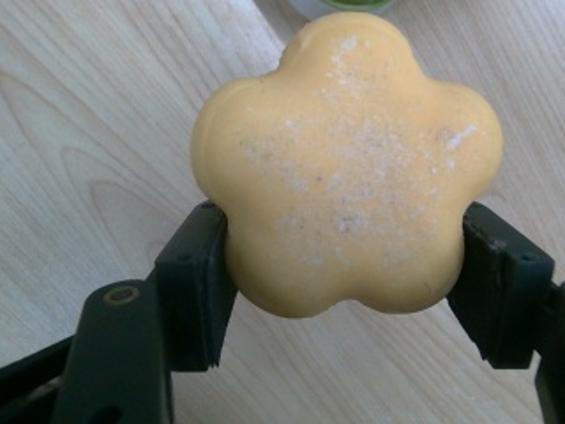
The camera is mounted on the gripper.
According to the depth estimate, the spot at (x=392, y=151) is 6.9 centimeters from the camera.
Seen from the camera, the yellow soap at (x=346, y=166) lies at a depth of 6.9 centimeters.
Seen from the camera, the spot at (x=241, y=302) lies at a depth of 15.9 centimeters.
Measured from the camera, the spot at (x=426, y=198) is 7.0 centimeters away.
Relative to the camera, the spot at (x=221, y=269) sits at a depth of 7.8 centimeters.
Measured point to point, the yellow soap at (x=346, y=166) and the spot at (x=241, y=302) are 10.5 centimeters apart.
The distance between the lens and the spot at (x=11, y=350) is 15.3 centimeters.
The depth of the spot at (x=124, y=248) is 15.1 centimeters.
